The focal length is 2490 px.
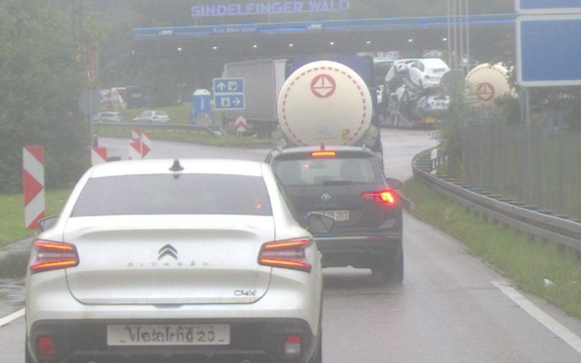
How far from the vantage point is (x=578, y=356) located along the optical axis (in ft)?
62.5

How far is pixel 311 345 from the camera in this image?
13.8 metres

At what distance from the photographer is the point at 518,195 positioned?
4322cm

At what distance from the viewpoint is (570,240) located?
35.4m

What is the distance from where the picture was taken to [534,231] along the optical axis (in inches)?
1578

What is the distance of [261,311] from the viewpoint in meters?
13.7

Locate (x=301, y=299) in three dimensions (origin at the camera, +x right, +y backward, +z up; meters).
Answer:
(0.06, -13.84, -0.65)

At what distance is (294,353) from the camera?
13.8 metres

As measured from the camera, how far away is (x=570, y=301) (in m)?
26.7

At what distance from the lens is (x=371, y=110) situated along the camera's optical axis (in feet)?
179

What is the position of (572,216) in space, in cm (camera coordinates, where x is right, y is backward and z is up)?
(374, -3315, -46)

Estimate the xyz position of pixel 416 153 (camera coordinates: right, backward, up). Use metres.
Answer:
(2.74, -54.59, 0.60)
